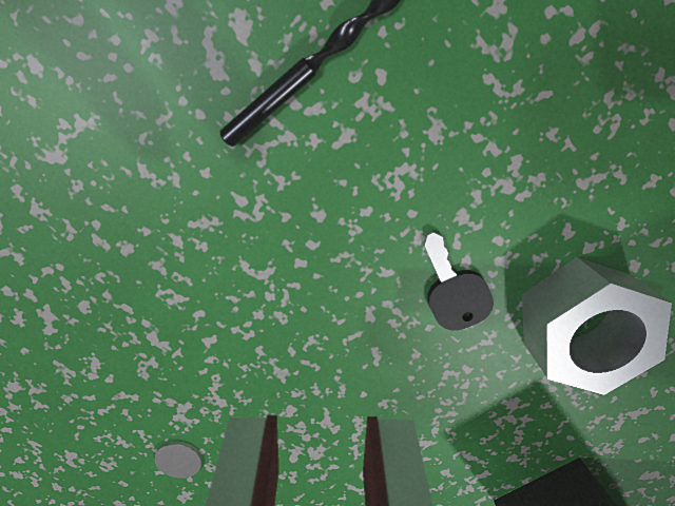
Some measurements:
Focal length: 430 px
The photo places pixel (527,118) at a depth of 13.2 cm.
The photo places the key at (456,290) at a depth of 15.2 cm.
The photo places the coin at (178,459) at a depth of 18.4 cm.
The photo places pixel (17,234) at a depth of 14.5 cm.
